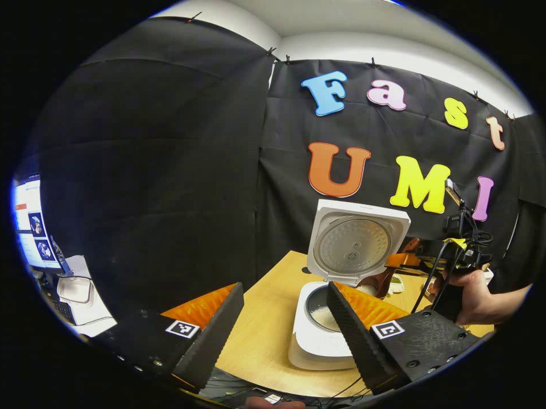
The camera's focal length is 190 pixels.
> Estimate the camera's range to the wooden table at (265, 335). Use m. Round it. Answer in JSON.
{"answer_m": 0.34}
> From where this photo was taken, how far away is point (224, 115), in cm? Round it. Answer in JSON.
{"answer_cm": 71}
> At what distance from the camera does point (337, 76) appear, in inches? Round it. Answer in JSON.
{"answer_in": 29}
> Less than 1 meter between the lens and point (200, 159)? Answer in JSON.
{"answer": true}
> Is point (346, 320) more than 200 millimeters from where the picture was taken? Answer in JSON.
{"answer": false}
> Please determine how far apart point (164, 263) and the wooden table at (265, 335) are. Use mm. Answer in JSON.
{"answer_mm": 513}
